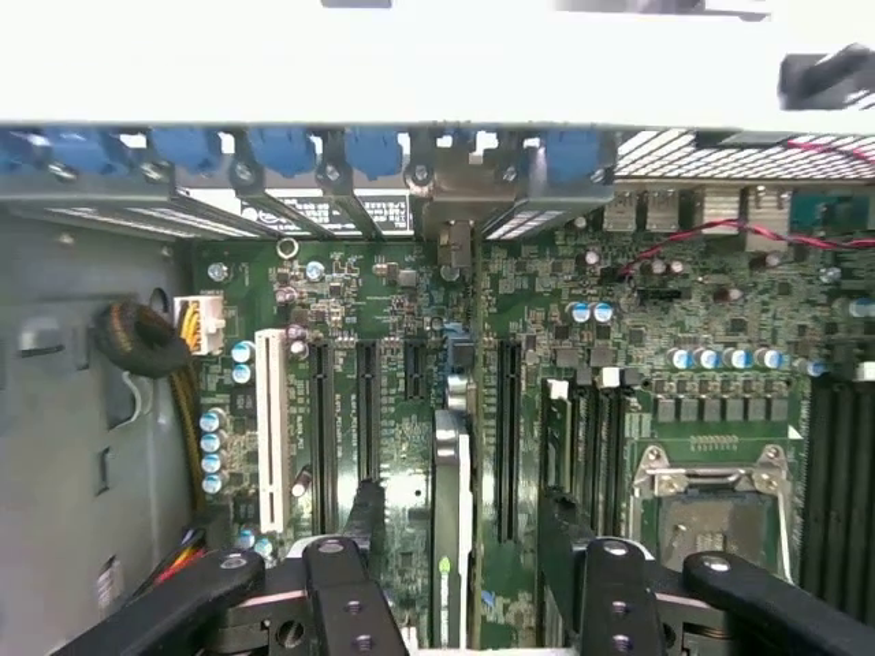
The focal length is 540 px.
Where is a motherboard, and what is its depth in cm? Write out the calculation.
Position in the image: (611, 362)
Endpoints: (204, 450), (809, 411)
Size in pixels = √((809 - 204)² + (450 - 411)²) = 606 px
Physical size ≈ 27.1 cm
Distance = focal length · physical size / size in pixels = 540 · 27.1 / 606 = 24.1 cm
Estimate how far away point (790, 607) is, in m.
0.083
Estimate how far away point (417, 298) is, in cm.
23.5
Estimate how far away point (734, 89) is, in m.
0.085
